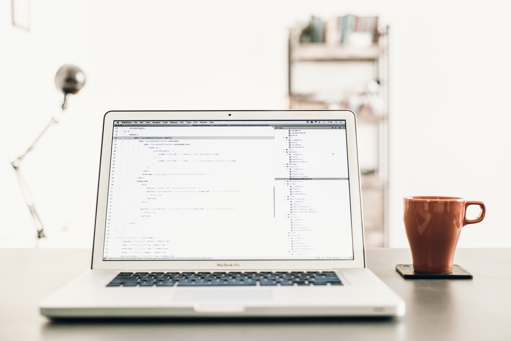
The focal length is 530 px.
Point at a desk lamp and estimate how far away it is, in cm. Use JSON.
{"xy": [67, 87], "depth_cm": 137.6}
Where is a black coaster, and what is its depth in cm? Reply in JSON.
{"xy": [451, 275], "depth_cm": 71.9}
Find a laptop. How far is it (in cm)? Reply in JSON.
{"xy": [226, 219], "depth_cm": 71.3}
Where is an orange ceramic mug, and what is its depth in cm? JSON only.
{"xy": [435, 229], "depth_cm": 70.0}
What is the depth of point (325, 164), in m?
0.73
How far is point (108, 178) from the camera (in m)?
0.72
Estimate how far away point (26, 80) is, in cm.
167.2
